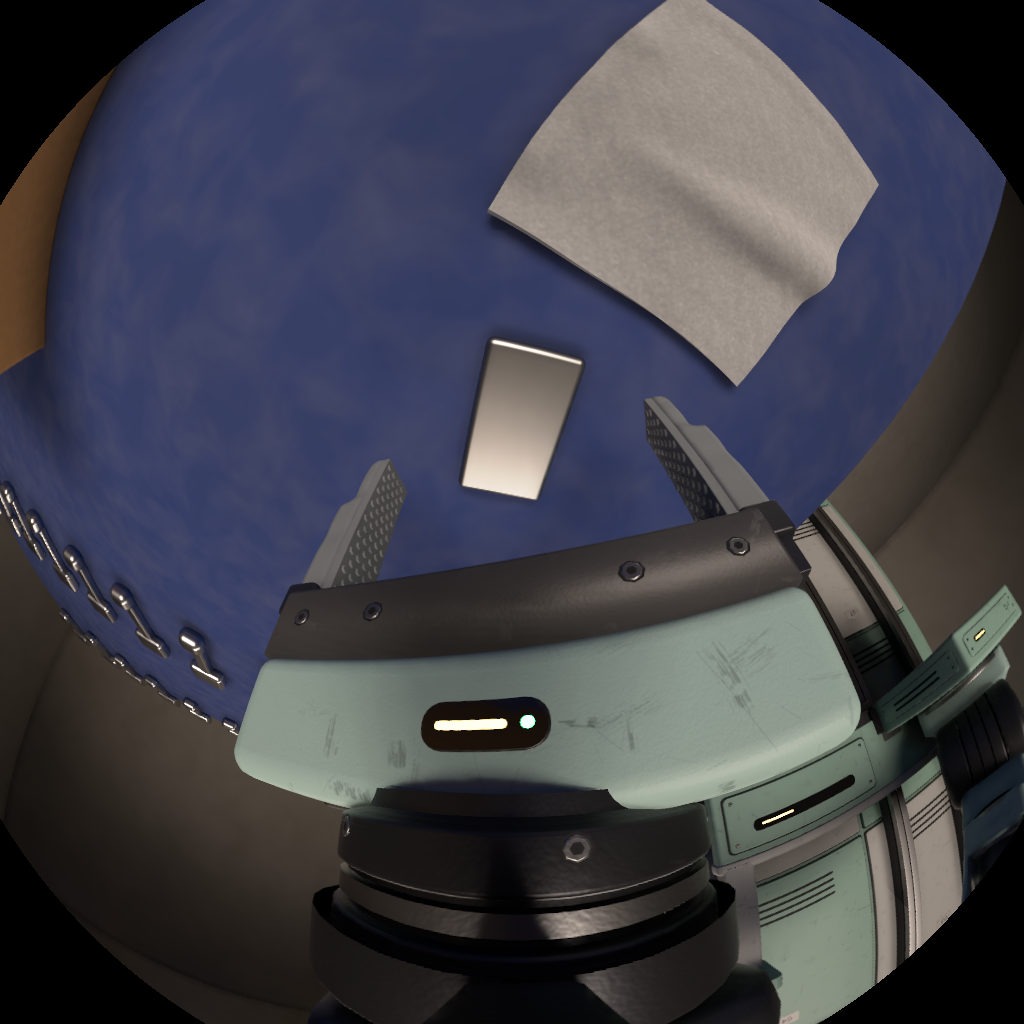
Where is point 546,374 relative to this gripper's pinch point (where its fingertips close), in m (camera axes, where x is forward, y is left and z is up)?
(0.015, -0.015, 0.039)

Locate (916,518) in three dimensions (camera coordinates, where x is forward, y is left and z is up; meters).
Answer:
(1.218, -2.546, -0.041)

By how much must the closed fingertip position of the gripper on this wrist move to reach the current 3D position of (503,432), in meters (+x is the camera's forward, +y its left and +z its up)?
(0.035, 0.007, 0.014)

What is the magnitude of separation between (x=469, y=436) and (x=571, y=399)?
0.057 m

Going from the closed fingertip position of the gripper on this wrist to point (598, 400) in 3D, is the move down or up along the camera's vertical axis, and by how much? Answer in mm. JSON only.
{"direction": "up", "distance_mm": 31}

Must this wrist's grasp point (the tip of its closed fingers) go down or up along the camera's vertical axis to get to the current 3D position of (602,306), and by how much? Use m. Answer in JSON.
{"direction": "up", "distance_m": 0.071}

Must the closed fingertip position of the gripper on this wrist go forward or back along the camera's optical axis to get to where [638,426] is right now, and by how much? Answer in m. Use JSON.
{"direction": "forward", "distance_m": 0.040}

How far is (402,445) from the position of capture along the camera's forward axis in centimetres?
19.8

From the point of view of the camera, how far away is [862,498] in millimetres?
1189

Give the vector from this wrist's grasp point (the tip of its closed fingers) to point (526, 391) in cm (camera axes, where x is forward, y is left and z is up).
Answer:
(2.1, -0.5, 3.2)

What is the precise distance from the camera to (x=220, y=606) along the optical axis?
31.9 centimetres

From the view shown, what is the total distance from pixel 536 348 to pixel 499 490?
0.085m

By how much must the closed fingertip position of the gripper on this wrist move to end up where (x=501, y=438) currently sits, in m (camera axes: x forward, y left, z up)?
(0.037, 0.008, 0.011)

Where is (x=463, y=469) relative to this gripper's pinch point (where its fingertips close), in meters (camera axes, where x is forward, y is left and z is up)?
(0.050, 0.029, -0.004)

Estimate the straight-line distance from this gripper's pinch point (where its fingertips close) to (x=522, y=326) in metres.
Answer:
0.062

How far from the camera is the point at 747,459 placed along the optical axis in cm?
20.2

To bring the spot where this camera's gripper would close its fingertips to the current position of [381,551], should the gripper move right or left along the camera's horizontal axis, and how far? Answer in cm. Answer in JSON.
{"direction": "left", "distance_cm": 5.2}

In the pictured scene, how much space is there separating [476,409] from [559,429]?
0.146 ft

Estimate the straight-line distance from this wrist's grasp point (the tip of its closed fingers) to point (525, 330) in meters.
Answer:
0.060

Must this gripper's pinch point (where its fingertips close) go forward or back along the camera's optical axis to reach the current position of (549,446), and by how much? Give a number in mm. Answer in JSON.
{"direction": "forward", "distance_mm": 40}
